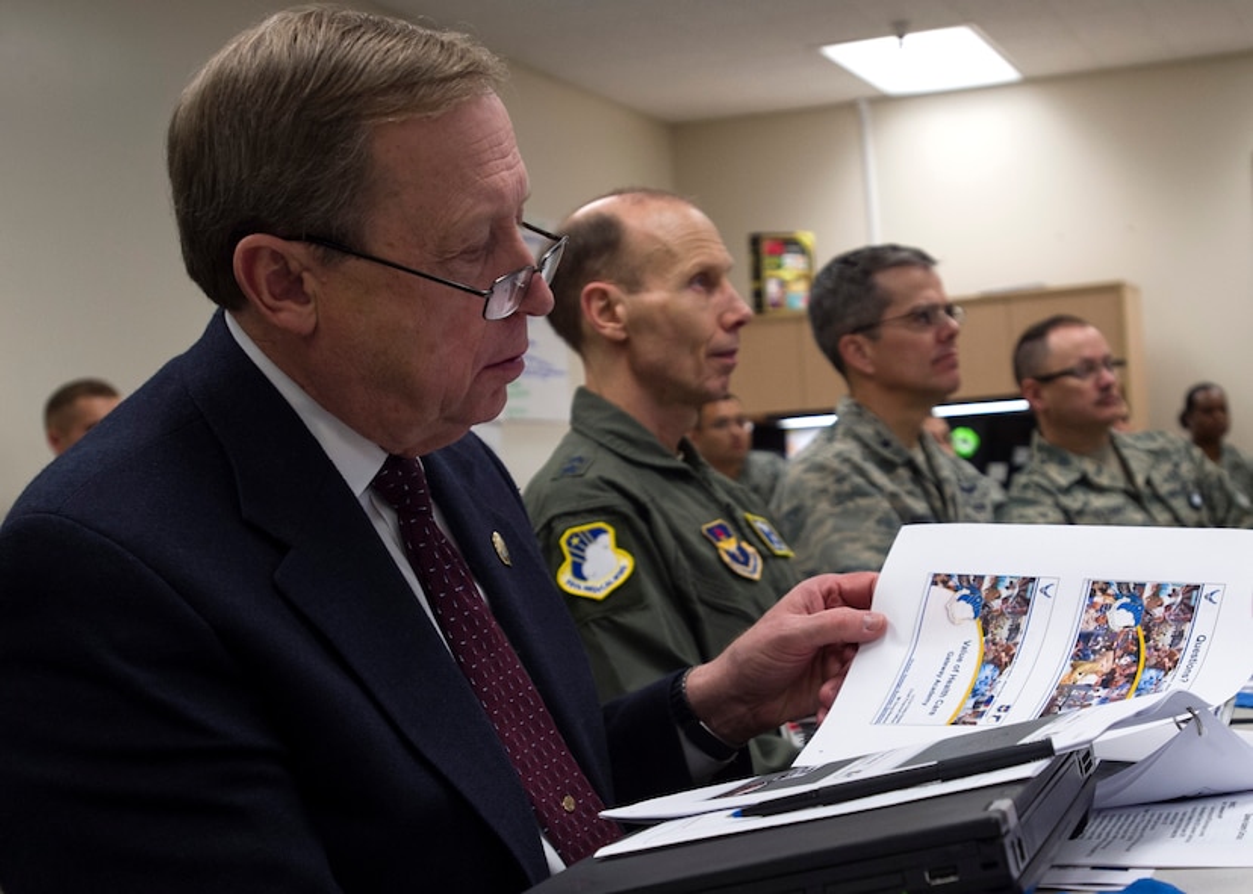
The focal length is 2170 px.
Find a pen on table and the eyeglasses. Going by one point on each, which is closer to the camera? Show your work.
Pen on table: pixel (907, 778), depth ≈ 101.8 cm
Eyeglasses: pixel (497, 291), depth ≈ 121.4 cm
Compare the depths: 101.8 < 121.4
Closer: pen on table
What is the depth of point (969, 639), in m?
1.199
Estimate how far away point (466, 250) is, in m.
1.205
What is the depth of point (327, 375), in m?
1.193
